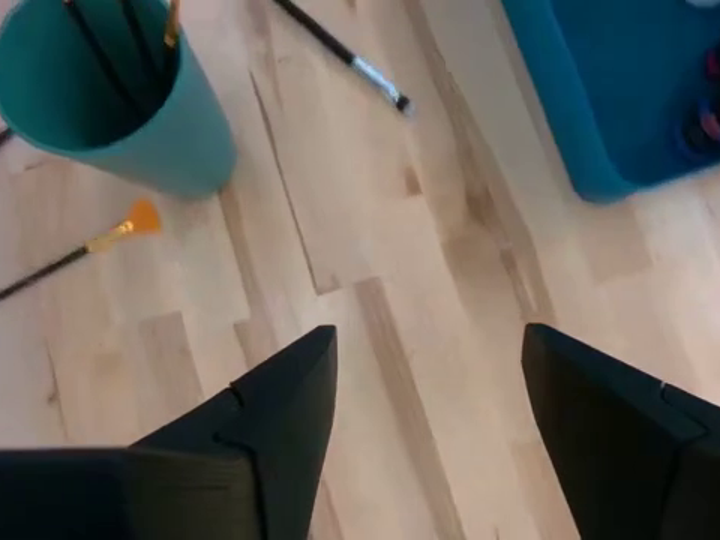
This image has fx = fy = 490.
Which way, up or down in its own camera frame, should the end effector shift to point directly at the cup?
Up
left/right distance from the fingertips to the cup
Left: 11.7 cm
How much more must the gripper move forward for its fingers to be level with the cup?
13.0 cm
